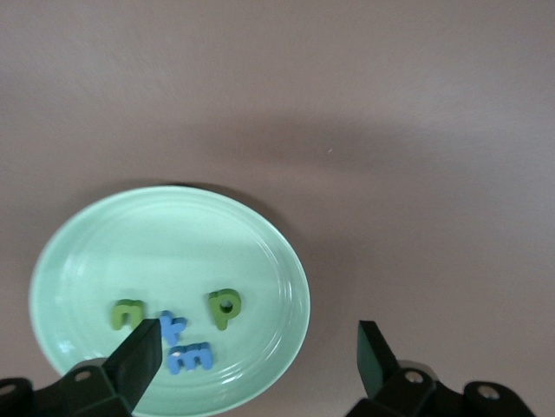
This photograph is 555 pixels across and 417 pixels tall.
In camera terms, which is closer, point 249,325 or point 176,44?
point 176,44

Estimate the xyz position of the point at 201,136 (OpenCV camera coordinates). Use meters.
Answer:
(-0.056, -0.053, 0.238)

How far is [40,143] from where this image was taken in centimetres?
22.5

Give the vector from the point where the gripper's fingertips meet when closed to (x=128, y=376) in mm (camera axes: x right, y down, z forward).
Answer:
(-44, -3, -44)

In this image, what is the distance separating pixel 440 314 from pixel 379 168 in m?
0.159

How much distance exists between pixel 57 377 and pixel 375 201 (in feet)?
1.001

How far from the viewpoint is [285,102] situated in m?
0.238

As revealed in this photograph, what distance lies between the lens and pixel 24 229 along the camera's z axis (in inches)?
9.52

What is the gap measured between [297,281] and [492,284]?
19.5 centimetres

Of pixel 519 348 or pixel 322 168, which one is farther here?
pixel 519 348

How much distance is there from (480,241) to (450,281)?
0.146 feet

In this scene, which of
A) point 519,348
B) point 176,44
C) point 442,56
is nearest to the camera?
point 176,44

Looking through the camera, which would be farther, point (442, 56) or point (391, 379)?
point (442, 56)

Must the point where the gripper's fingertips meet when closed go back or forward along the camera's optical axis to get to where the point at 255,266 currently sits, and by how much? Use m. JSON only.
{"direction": "forward", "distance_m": 0.104}

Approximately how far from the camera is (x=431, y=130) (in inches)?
10.16

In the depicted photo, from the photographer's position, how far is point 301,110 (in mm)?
241

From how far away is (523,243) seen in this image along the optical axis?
30.4 cm

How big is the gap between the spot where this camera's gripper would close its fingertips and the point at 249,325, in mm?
126

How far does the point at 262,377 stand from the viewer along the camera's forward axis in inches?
11.03

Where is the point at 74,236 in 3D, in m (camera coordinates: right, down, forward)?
(-0.142, 0.017, 0.229)

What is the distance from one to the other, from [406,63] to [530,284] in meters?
0.244

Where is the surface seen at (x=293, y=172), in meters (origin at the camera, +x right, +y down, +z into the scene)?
(0.010, -0.030, 0.254)

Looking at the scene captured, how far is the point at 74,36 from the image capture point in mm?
208

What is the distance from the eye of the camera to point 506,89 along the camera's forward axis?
0.840 ft

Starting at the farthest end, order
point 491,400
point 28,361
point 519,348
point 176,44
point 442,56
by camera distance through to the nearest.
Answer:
point 519,348
point 28,361
point 442,56
point 176,44
point 491,400

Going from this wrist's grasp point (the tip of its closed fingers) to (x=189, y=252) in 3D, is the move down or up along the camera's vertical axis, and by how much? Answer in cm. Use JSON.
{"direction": "up", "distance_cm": 3.1}

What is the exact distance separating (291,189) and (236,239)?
0.187 feet
